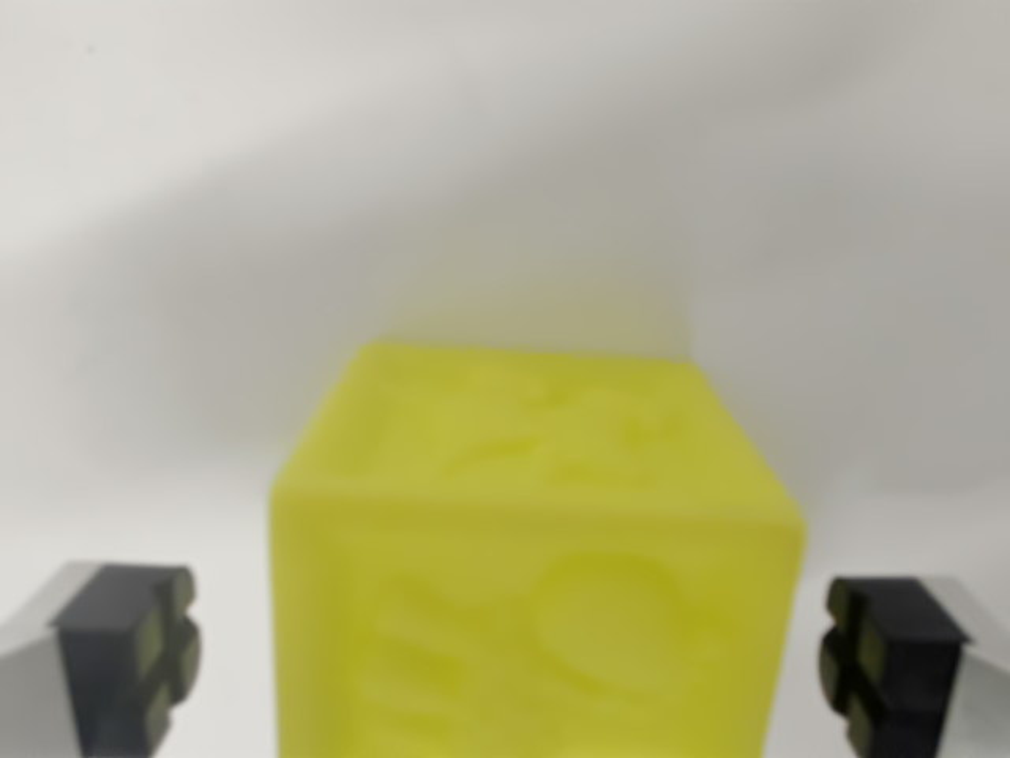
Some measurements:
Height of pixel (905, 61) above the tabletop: 0 mm
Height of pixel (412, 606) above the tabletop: 47 mm
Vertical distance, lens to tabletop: 124 mm
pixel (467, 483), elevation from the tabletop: 42 mm
